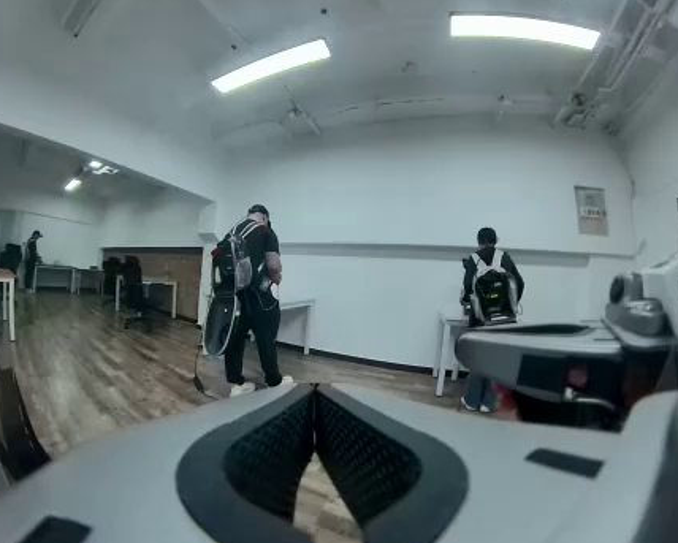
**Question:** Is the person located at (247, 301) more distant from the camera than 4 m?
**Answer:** no

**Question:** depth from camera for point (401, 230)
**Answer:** 2.83 m

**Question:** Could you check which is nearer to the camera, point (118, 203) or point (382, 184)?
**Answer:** point (382, 184)

